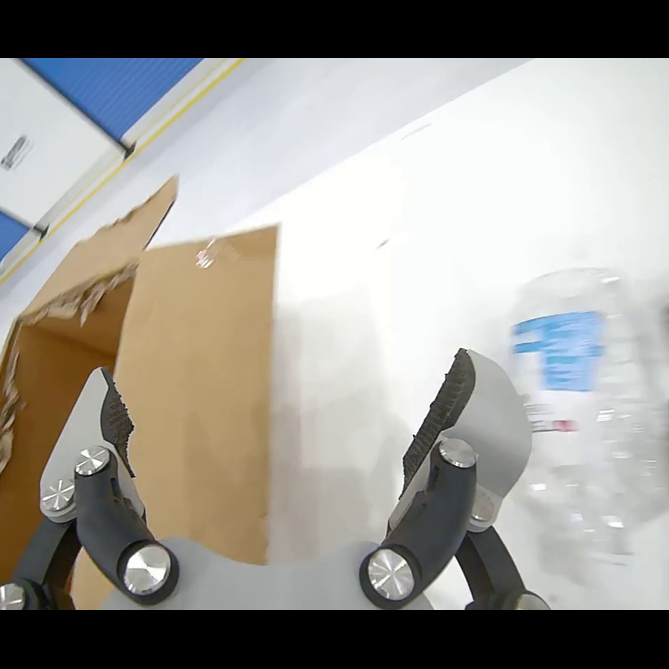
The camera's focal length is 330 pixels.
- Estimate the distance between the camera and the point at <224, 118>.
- Roughly 1.96 meters.
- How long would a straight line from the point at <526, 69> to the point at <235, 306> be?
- Roughly 0.40 meters.
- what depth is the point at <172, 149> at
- Roughly 2.18 meters.
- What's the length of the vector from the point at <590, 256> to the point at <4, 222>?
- Roughly 4.42 meters.
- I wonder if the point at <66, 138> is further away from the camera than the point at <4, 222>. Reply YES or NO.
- NO.
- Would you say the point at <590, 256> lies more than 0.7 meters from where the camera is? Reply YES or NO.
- NO.
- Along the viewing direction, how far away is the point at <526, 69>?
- Roughly 0.36 meters.
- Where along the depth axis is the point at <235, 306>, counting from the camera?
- Roughly 0.21 meters.
